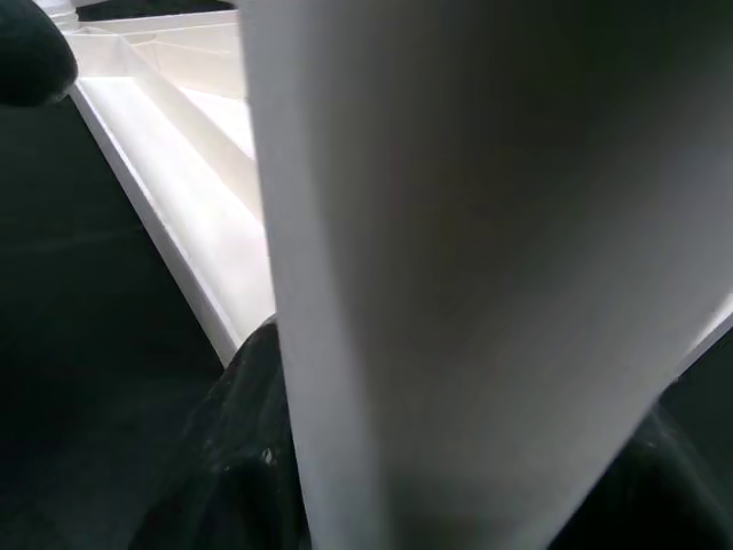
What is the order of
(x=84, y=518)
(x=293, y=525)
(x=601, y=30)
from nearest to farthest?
(x=601, y=30)
(x=293, y=525)
(x=84, y=518)

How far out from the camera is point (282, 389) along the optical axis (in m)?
0.065

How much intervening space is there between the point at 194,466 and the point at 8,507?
77mm

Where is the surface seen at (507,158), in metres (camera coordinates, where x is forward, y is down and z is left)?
(0.045, -0.011, -0.014)

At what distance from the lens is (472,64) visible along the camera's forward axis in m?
0.042

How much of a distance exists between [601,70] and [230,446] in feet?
0.187

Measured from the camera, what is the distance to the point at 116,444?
11.4cm

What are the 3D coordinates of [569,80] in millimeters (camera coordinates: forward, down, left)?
(41, -17, -18)

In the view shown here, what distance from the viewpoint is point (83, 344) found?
13.6 centimetres

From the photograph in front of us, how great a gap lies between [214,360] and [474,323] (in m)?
0.105

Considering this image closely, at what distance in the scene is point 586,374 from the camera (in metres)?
0.057

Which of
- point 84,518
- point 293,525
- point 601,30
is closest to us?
point 601,30

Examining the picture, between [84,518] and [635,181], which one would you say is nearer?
[635,181]

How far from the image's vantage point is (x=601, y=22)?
39mm

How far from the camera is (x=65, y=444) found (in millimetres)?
112

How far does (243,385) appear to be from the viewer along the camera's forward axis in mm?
65

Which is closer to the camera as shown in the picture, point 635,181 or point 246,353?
point 635,181

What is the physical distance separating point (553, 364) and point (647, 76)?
0.032 metres

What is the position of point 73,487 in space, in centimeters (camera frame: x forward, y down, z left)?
(10.5, 4.9, 6.7)

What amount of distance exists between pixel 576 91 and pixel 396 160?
0.018m

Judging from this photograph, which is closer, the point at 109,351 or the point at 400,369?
the point at 400,369

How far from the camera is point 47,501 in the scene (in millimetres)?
102

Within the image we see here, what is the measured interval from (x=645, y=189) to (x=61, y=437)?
13.3cm
